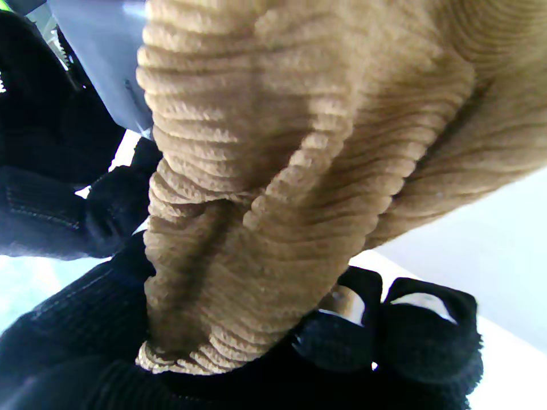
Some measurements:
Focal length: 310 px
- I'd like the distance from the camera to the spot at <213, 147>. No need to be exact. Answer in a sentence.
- The depth is 0.07 m.
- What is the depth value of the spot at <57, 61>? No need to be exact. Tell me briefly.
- Somewhere near 0.10 m.
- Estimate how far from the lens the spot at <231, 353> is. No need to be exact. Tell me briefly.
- 0.09 m, roughly.
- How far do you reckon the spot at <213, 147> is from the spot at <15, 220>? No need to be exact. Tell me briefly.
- Approximately 0.06 m.
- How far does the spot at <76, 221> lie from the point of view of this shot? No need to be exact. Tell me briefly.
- Approximately 0.09 m.
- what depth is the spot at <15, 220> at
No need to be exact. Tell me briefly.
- 0.08 m.
